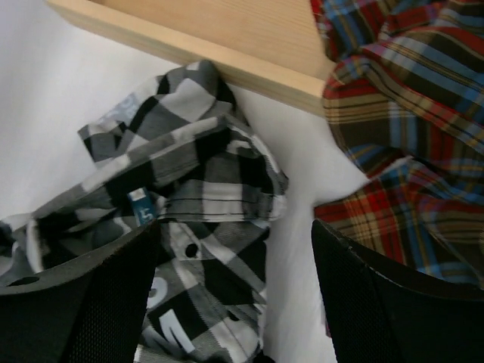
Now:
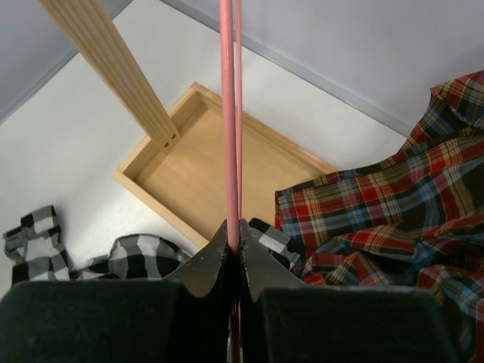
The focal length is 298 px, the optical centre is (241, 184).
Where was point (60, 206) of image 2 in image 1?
out of view
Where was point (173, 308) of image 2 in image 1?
on the gripper
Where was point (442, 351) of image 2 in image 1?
on the gripper
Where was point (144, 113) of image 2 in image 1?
out of view
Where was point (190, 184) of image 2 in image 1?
out of view
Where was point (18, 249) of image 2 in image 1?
out of view
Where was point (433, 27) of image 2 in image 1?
out of view
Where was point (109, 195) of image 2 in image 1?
[57, 47]
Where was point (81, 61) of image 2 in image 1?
out of view
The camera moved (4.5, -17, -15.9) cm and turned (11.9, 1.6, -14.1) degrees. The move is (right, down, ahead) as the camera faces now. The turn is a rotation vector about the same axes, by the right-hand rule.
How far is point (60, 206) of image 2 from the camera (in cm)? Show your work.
In image 1: out of view, so can't triangulate
Depth by eye ≈ 56.4 cm
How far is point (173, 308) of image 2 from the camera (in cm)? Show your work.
In image 1: it moves with the camera, so can't triangulate
Depth by eye ≈ 3.2 cm
